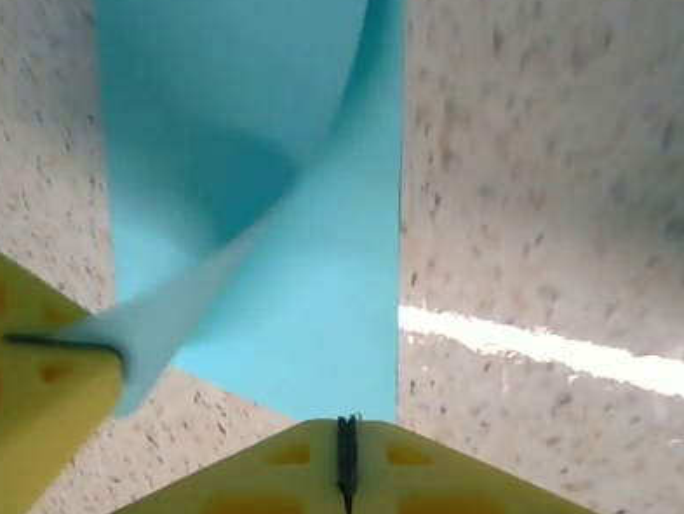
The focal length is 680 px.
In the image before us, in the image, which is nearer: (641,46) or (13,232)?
(641,46)

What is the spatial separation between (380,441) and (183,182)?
11.8 centimetres

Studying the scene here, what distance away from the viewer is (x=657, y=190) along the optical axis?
4.41 inches

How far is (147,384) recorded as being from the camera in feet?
0.518

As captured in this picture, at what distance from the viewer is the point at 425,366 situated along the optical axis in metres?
0.151

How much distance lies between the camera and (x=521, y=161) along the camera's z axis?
0.125 meters

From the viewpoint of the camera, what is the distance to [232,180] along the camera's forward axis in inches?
6.78

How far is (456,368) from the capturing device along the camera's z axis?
0.480 ft

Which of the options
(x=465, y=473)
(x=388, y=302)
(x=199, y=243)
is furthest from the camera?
(x=199, y=243)

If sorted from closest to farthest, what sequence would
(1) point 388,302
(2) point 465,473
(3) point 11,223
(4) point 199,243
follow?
(2) point 465,473
(1) point 388,302
(4) point 199,243
(3) point 11,223

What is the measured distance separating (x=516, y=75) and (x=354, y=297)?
2.48 inches

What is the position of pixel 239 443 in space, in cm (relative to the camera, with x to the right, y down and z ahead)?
(-2.9, 5.3, 20.0)

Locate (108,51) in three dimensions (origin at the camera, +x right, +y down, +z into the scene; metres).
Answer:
(-0.066, -0.058, 0.188)

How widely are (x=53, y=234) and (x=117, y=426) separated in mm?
70

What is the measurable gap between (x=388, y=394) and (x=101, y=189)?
4.36 inches

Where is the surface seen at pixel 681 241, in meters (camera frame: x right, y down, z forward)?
(0.056, -0.003, 0.112)

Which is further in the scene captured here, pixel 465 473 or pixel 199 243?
pixel 199 243

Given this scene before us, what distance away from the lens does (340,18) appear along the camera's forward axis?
0.457 ft

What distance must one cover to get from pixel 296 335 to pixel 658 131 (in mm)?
98

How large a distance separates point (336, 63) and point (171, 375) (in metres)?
0.115

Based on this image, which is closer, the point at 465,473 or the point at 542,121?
the point at 465,473

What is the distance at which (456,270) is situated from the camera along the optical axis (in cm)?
14.0

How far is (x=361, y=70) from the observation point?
14.0 centimetres
